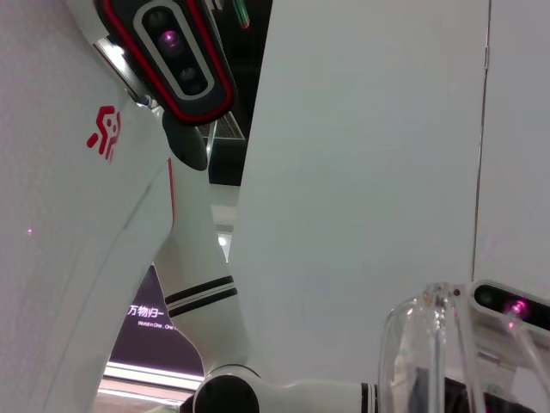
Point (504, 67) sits 883 mm from the camera.
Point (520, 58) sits 885 mm from the camera.
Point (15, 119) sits 213 mm from the camera.
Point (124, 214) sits 323 mm from the camera.
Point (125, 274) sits 344 mm from the camera.
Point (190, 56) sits 285 mm from the camera.
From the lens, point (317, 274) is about 795 mm away.
